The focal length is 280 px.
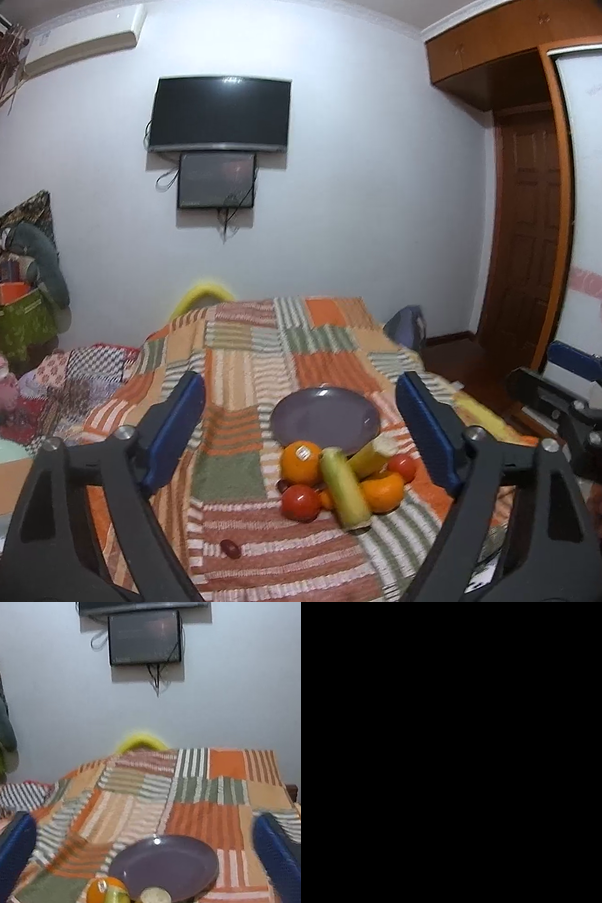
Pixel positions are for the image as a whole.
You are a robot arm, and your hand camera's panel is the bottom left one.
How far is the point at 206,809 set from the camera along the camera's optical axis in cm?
66.1

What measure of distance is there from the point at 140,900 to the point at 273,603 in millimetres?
1599

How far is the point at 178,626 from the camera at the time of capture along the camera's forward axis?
1350 millimetres

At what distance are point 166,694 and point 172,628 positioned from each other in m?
0.376

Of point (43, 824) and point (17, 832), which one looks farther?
point (43, 824)

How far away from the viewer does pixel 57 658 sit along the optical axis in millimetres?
1558

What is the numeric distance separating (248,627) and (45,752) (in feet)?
4.819

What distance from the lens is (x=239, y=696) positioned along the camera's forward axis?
148.4 centimetres

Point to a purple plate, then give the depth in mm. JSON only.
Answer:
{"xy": [166, 865], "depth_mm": 481}

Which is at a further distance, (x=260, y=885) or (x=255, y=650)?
(x=255, y=650)

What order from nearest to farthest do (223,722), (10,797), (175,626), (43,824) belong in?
(43,824) < (10,797) < (175,626) < (223,722)

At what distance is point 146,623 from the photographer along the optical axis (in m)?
1.363

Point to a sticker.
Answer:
(102, 886)

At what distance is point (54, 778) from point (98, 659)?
0.838 m

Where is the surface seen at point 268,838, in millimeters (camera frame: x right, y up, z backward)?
(48, -35, -103)

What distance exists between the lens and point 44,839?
57.6 cm

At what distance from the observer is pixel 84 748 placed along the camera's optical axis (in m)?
1.695

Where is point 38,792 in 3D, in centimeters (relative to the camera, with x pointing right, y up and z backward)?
(-45.6, -16.7, -106.5)

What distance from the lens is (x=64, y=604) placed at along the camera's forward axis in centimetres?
145.7
